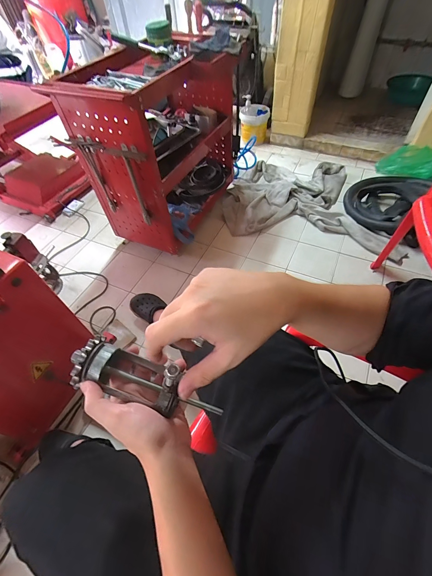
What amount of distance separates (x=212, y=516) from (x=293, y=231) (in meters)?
1.36

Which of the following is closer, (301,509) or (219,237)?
(301,509)

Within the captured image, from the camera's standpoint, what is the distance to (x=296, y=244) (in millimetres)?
1406

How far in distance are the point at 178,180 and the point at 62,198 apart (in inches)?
30.88

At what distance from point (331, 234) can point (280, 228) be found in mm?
262

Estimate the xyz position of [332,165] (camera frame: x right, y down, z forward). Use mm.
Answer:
(779, -825, 1850)

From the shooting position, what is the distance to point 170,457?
255 millimetres

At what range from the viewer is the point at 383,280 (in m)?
1.27

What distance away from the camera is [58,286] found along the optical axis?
1346mm

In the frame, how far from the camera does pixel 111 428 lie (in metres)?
0.26

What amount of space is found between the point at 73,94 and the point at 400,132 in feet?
7.28

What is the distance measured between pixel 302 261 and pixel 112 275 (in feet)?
3.05

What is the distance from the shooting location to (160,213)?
1146 mm

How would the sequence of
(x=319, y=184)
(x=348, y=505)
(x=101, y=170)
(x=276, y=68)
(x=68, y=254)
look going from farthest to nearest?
(x=276, y=68), (x=319, y=184), (x=68, y=254), (x=101, y=170), (x=348, y=505)

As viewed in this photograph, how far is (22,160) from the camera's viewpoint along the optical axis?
212.0 cm

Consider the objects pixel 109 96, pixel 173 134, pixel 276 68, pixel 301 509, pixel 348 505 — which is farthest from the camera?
pixel 276 68

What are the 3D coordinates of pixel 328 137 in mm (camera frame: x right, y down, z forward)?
(854, -1143, 2094)

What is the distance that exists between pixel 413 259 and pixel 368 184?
0.55 metres

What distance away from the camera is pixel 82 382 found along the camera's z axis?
10.88 inches

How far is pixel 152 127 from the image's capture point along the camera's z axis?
139.1 centimetres

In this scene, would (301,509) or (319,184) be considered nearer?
(301,509)

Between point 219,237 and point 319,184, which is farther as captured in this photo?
point 319,184

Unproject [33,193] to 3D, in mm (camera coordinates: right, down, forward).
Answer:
(-1068, -557, 1617)
